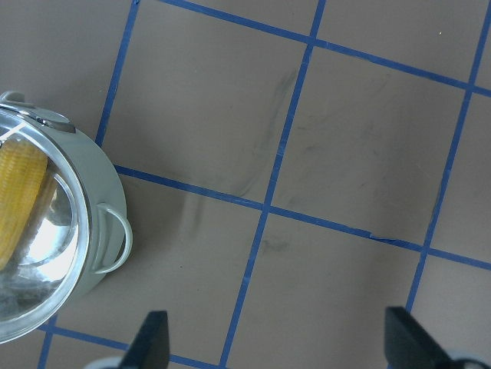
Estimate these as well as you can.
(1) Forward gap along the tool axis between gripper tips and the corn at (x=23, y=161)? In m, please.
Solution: Roughly 0.237 metres ahead of the tips.
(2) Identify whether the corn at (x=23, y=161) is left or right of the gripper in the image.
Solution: I'd say left.
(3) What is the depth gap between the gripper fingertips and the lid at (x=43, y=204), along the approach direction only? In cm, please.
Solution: 26.9 centimetres in the pointing direction.
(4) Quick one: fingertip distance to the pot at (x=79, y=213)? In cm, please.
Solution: Looks like 26.8 centimetres.
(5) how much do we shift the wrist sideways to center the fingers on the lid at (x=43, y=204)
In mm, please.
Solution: Estimate: 258 millimetres to the left.
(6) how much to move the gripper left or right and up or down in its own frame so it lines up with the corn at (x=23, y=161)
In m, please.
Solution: It's 0.259 metres to the left and 0.062 metres up.
